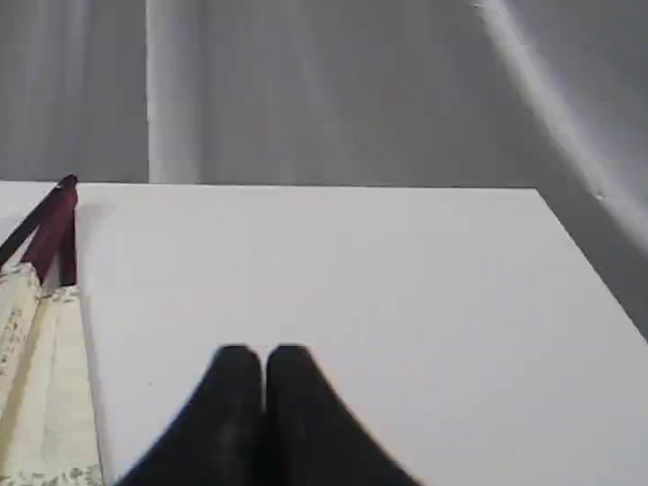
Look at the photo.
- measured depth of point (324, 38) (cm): 135
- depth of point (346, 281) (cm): 56
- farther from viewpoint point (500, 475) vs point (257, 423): point (500, 475)
